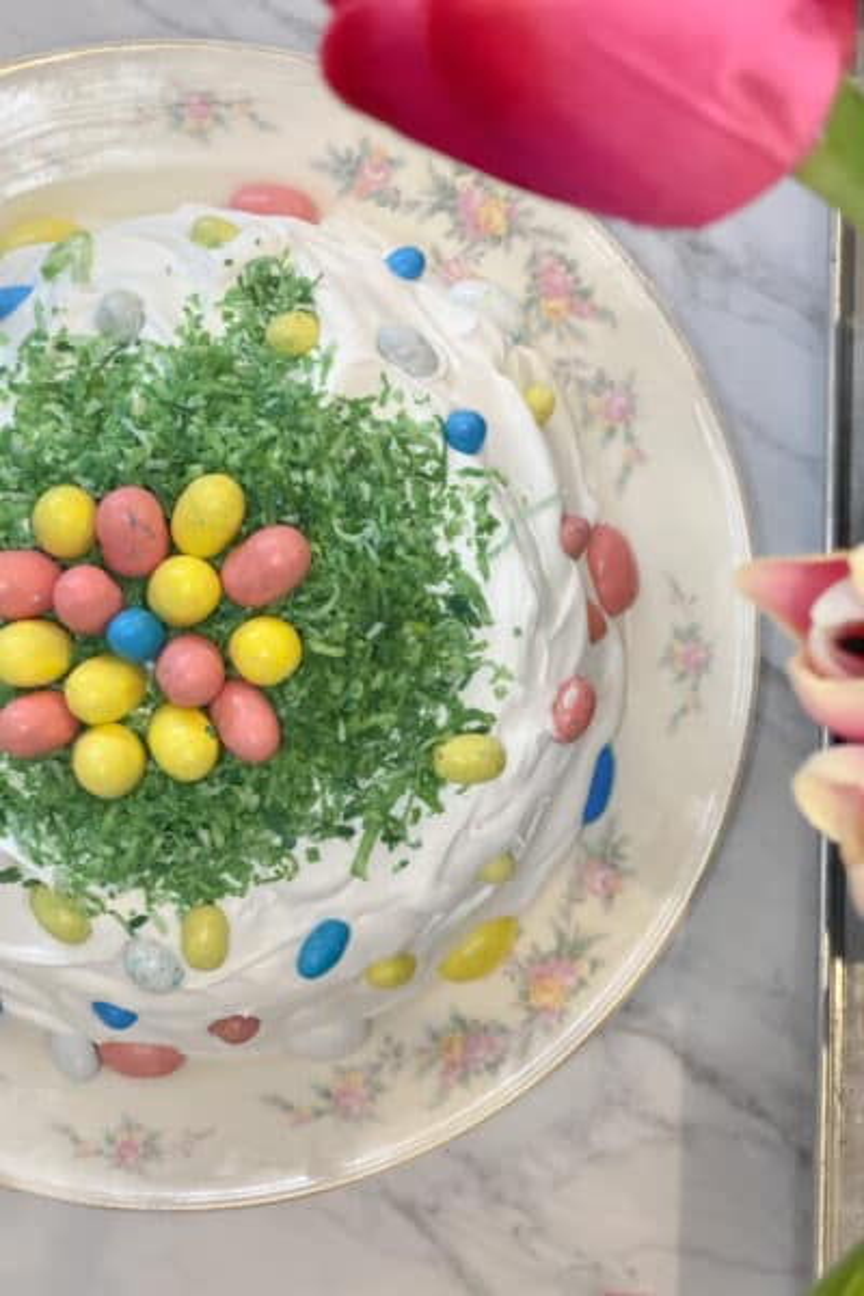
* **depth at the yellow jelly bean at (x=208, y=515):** 46.0 cm.
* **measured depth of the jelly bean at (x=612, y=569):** 53.1 cm.
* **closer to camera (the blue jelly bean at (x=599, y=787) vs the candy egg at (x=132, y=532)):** The candy egg.
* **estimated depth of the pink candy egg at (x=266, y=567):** 45.9 cm.
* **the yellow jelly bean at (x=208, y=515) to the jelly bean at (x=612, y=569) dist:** 11.4 cm.
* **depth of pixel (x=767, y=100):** 24.7 cm.
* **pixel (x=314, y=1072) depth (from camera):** 55.0 cm.
